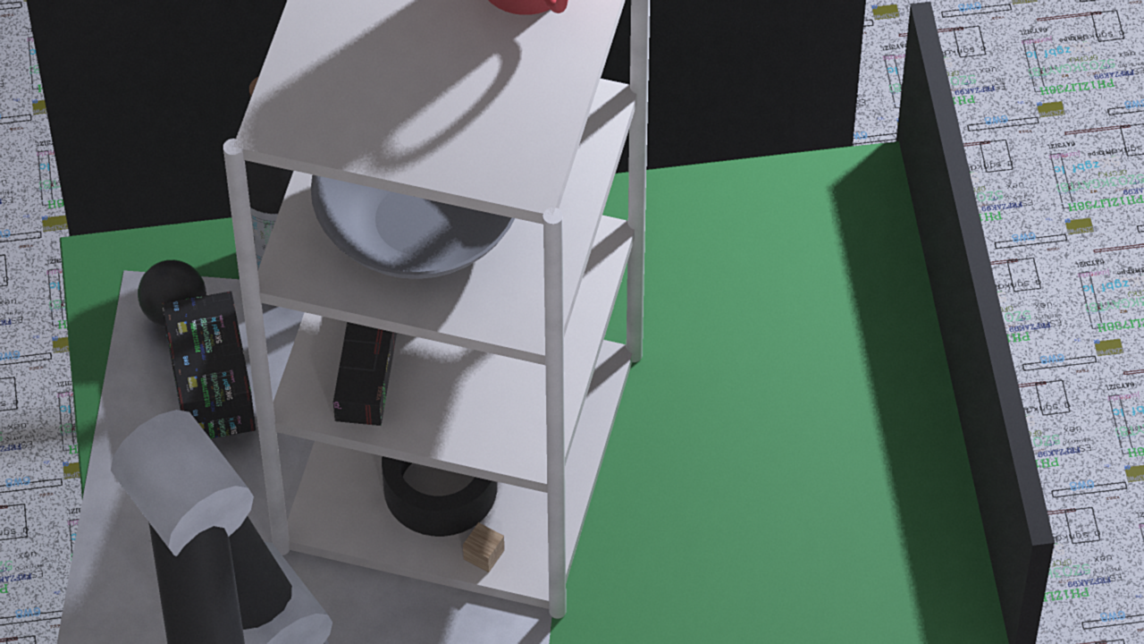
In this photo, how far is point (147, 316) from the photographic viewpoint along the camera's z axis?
4.130m

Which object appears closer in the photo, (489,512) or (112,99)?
(489,512)

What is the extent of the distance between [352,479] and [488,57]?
659mm

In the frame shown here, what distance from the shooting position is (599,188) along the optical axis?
3.708 metres

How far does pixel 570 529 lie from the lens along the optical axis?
4017mm

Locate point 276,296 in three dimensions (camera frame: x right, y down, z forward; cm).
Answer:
(-25.3, -2.2, 364.8)

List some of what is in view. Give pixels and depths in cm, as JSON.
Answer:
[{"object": "box", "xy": [210, 363], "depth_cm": 405.2}, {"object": "block", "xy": [483, 547], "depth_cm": 397.4}]

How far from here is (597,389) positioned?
4.101 metres

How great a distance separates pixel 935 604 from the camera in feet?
13.097

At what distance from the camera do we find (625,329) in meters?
4.158

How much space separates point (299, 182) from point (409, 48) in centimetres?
23.9

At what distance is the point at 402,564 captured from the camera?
3997 millimetres

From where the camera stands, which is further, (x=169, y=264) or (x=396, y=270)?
(x=169, y=264)

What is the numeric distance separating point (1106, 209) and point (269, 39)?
4.102ft

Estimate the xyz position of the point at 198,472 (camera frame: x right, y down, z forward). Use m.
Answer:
(-0.310, 0.125, 3.536)

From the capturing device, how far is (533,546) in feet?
13.148

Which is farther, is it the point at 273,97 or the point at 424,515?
the point at 424,515

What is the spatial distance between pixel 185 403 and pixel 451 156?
2.163ft
